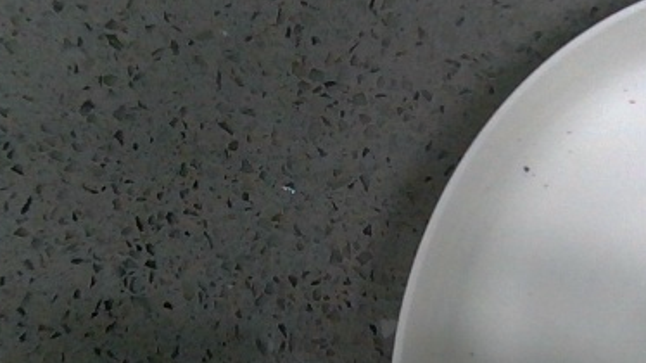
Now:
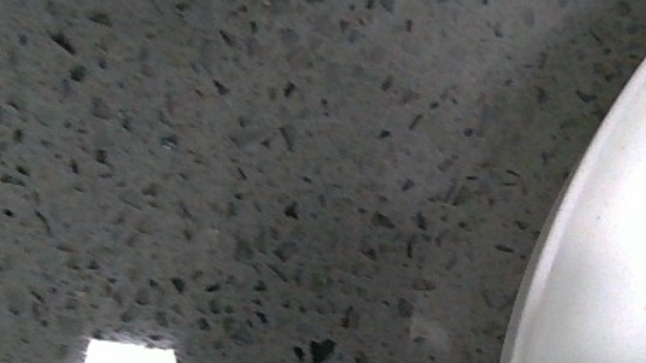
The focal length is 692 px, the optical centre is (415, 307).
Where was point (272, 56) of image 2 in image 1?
[355, 129]
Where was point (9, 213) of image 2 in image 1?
[189, 231]
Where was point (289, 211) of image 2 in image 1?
[367, 228]
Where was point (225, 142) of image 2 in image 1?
[325, 184]
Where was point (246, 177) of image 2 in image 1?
[339, 206]
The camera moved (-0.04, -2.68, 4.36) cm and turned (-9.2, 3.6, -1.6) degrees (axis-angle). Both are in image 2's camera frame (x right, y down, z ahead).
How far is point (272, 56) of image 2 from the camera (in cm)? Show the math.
Same point in image 1: (355, 129)
Lens distortion: small
Without the rotation = (355, 129) rotated by (9.2, -3.6, 1.6) degrees = (313, 0)
Shift in y = 0 − 56 = -56 px
Pixels from centre = 0 − 307 = -307 px
Depth = (focal length × move down − pixels from centre × move ahead) ÷ shift = (692 × (-2.68) − (-307) × 4.36) ÷ (-56) = (-1854.56 − (-1338.52)) ÷ (-56) = -516.04 ÷ (-56) = 9.2 cm
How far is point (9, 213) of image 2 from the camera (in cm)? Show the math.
Same point in image 1: (189, 231)
Lens distortion: small
Without the rotation = (189, 231) rotated by (9.2, -3.6, 1.6) degrees = (135, 105)
Shift in x = 135 − 9 = 126 px
Pixels from centre = 135 − 415 = -280 px
Depth = (focal length × move right − pixels from centre × move ahead) ÷ shift = (692 × (-0.04) − (-280) × 4.36) ÷ 126 = (-27.68 − (-1220.8)) ÷ 126 = 1193.12 ÷ 126 = 9.5 cm
